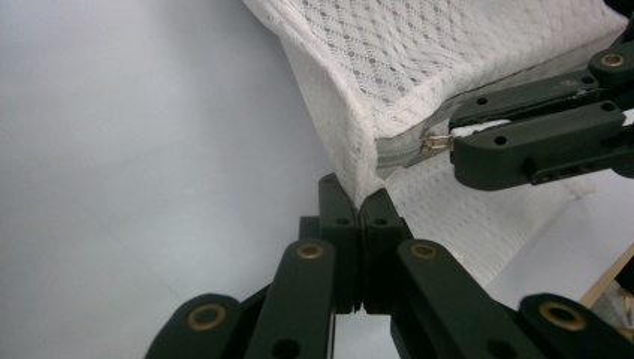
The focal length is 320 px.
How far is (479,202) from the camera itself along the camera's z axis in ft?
0.667

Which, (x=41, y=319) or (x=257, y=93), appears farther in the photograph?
(x=257, y=93)

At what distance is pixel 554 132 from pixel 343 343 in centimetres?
12.2

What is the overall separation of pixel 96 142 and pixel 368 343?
151 mm

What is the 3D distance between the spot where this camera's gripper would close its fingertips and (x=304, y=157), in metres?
0.058

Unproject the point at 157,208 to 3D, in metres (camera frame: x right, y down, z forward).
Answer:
(-0.066, 0.013, 0.134)

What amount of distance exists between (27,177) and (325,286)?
125 millimetres

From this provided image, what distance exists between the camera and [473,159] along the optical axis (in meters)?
0.107

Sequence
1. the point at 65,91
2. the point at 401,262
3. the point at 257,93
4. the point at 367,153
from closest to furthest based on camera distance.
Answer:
the point at 401,262, the point at 367,153, the point at 65,91, the point at 257,93

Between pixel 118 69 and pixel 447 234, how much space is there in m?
0.190

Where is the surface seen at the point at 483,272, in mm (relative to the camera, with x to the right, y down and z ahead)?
(102, 57, 195)

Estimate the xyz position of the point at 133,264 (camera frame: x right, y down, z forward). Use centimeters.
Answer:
(-7.1, 3.4, 12.7)

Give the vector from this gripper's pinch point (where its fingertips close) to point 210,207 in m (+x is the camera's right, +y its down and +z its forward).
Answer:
(-0.057, 0.006, 0.030)

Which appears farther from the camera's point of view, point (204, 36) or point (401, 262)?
point (204, 36)

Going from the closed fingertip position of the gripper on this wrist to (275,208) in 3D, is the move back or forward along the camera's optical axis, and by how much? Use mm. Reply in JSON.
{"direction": "forward", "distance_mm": 42}

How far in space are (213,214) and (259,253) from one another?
1.07 inches

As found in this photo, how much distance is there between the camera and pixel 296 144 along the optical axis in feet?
0.542

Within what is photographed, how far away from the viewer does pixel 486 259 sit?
0.199 meters

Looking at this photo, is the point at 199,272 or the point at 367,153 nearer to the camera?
the point at 367,153

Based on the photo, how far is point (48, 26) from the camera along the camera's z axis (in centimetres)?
13.4

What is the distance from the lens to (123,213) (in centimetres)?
12.9

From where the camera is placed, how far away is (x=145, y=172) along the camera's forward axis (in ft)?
0.445

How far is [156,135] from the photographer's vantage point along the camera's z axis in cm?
14.1

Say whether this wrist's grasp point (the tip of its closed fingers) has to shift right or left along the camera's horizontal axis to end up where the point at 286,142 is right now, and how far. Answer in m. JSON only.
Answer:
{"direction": "left", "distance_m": 0.025}

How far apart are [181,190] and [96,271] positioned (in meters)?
0.043

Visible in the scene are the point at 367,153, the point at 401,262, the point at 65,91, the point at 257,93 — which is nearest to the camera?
the point at 401,262

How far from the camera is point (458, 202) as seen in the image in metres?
0.196
